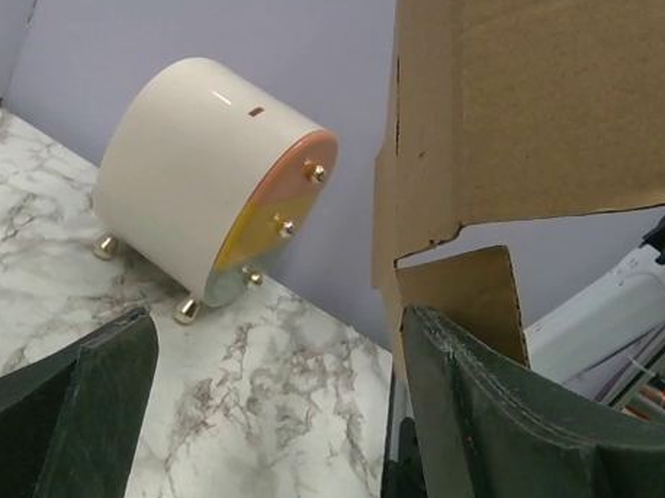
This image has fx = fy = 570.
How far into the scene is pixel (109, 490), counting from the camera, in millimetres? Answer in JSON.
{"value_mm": 111}
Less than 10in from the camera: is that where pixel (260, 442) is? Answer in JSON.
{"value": false}
